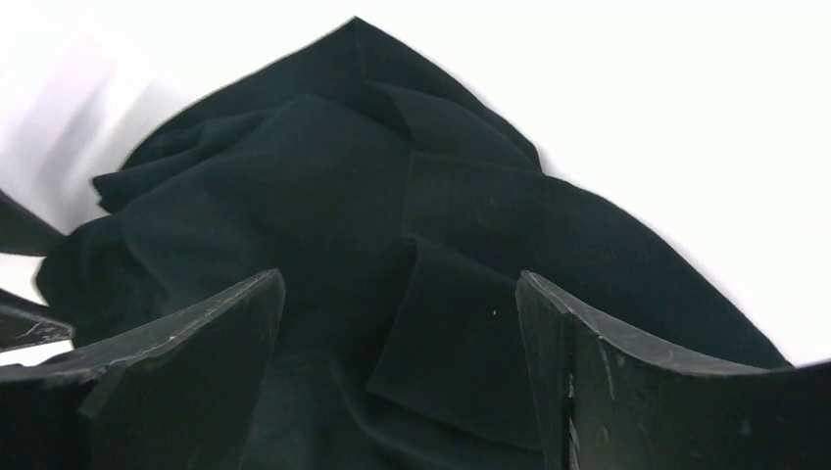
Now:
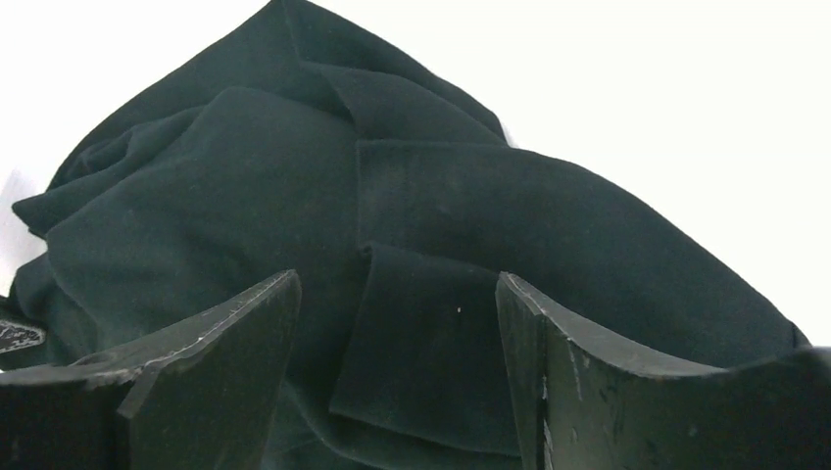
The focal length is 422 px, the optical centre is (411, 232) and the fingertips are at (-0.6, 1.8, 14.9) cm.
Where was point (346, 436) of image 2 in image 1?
[376, 417]
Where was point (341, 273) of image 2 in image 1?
[386, 271]
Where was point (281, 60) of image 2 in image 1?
[349, 76]
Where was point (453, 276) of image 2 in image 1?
[489, 279]
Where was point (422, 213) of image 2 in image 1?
[463, 223]
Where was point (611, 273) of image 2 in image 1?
[630, 299]
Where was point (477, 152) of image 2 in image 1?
[516, 175]
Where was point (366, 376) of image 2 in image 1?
[402, 363]
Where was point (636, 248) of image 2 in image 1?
[654, 278]
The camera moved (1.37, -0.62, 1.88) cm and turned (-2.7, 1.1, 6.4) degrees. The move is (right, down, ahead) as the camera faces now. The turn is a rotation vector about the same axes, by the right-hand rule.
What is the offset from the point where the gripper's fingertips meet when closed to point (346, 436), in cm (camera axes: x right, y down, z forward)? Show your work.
Same point in image 1: (376, 417)
Lens distortion: small
Corrected for the turn = (376, 417) rotated by (2.7, -1.1, -6.4) degrees = (388, 397)
Shift in x = 388 - 346 = 42 px
Pixels from centre = 388 - 411 = -23 px
Depth = (focal length * move right - pixels from centre * move ahead) / shift = (422 * 1.37 - (-23) * 1.88) / 42 = (578.14 - (-43.24)) / 42 = 621.38 / 42 = 14.8 cm
Right of the camera = (x - centre x) * depth / focal length = (346 - 411) * 14.8 / 422 = -2.3 cm
Down from the camera = (y - centre y) * depth / focal length = (436 - 232) * 14.8 / 422 = 7.2 cm
From the fingertips = (right, down, depth) - fingertips = (-2.3, 7.2, 14.8) - (-0.6, 1.8, 14.9) = (-1.7, 5.4, -0.1) cm
If I closed now, would that point be between the fingertips? no
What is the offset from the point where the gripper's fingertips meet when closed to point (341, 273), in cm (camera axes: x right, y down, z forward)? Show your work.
Same point in image 1: (386, 271)
Lens distortion: small
Corrected for the turn = (386, 271) rotated by (2.7, -1.1, -6.4) degrees = (381, 254)
Shift in x = 381 - 341 = 40 px
Pixels from centre = 381 - 411 = -30 px
Depth = (focal length * move right - pixels from centre * move ahead) / shift = (422 * 1.37 - (-30) * 1.88) / 40 = (578.14 - (-56.4)) / 40 = 634.54 / 40 = 15.9 cm
Right of the camera = (x - centre x) * depth / focal length = (341 - 411) * 15.9 / 422 = -2.6 cm
Down from the camera = (y - centre y) * depth / focal length = (273 - 232) * 15.9 / 422 = 1.5 cm
From the fingertips = (right, down, depth) - fingertips = (-2.6, 1.5, 15.9) - (-0.6, 1.8, 14.9) = (-2.0, -0.3, 1.0) cm
If I closed now, would that point be between the fingertips? maybe
